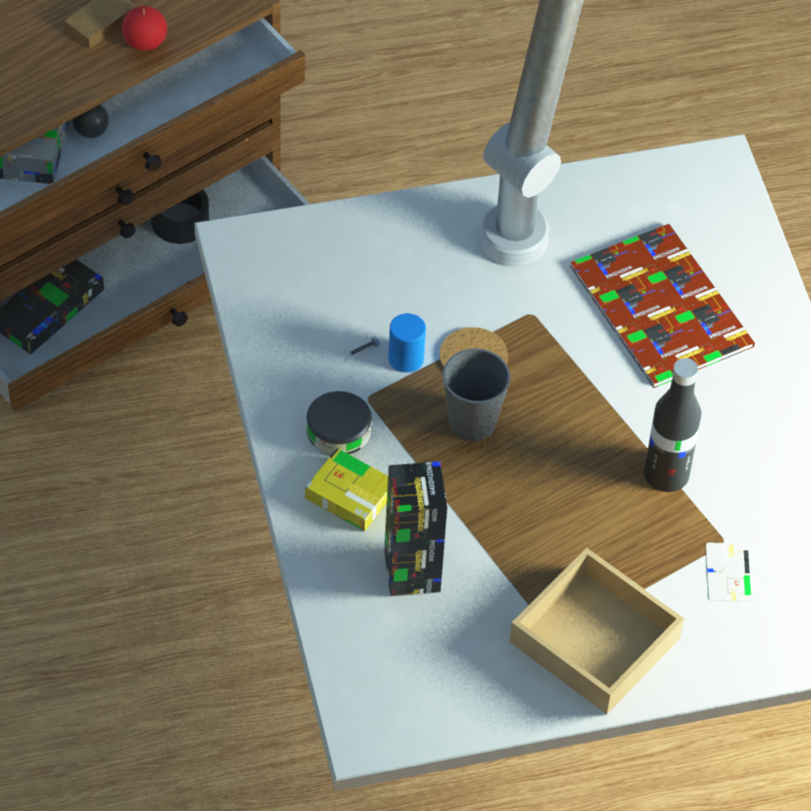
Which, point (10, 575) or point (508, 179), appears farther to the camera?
point (10, 575)

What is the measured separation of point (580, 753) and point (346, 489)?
833 mm

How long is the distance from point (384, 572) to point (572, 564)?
24.0cm

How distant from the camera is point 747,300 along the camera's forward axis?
13.627 feet

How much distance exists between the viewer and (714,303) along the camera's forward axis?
13.568 ft

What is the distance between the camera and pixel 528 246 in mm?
4150

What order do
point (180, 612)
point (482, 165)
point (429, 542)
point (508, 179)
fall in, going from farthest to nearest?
1. point (482, 165)
2. point (180, 612)
3. point (508, 179)
4. point (429, 542)

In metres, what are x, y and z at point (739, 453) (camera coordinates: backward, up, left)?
(-4.004, -0.063, -0.437)

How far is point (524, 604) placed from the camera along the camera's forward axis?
151.86 inches

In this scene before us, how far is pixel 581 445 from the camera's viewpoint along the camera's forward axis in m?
4.003

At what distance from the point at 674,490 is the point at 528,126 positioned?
0.509 metres

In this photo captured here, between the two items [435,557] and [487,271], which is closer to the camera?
[435,557]

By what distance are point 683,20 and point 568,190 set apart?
4.160 ft

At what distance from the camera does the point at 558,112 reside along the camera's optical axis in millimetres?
5299

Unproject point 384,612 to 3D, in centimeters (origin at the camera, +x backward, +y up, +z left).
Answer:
(-384.3, -26.0, 2.6)

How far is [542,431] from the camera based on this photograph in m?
4.014

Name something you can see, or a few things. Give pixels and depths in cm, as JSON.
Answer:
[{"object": "book", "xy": [661, 303], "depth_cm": 413.3}, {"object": "tray", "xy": [596, 630], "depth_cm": 383.4}]

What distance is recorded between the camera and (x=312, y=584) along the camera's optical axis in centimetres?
386.4
